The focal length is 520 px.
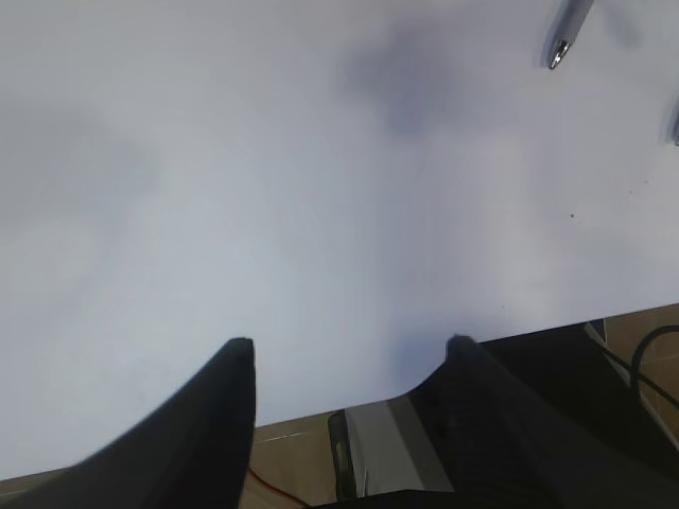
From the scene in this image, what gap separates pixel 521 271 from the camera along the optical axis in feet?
1.092

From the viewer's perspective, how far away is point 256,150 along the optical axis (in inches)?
12.19

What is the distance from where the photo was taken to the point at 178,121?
304 mm

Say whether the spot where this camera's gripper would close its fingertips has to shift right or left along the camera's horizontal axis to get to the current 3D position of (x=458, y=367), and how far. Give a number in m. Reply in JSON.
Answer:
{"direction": "right", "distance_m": 0.022}

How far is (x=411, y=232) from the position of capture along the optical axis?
1.061ft

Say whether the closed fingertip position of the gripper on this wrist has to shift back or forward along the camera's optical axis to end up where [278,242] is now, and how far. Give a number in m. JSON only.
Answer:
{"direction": "forward", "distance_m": 0.196}

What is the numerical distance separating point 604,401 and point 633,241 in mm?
255

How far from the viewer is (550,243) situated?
33.3cm

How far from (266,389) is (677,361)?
135.8 cm

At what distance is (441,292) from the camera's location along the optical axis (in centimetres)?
32.9

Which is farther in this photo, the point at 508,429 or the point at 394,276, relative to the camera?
the point at 394,276

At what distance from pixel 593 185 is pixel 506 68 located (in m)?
0.092

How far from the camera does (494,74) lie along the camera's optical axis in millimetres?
317

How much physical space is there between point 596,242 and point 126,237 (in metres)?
0.290

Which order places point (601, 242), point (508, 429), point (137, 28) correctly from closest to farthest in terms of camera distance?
point (508, 429)
point (137, 28)
point (601, 242)

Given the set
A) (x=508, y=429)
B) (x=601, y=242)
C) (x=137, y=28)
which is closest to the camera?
(x=508, y=429)

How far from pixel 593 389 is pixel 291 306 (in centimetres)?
36.4

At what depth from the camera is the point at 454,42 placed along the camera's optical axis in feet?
1.026

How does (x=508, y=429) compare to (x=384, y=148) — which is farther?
(x=384, y=148)

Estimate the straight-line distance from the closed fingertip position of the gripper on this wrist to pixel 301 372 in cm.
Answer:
21.5

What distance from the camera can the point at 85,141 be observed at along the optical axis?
30.1 centimetres

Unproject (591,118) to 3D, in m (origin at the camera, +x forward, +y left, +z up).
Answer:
(0.326, -0.156, 0.073)

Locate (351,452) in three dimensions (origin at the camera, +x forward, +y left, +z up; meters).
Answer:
(0.814, -0.019, -0.334)

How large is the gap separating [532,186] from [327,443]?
928 millimetres

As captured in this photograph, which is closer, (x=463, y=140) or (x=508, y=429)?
(x=508, y=429)

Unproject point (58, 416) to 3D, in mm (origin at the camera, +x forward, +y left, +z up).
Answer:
(318, 170, -109)

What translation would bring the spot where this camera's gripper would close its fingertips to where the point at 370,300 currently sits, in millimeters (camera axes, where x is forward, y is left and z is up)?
(205, -17, -8)
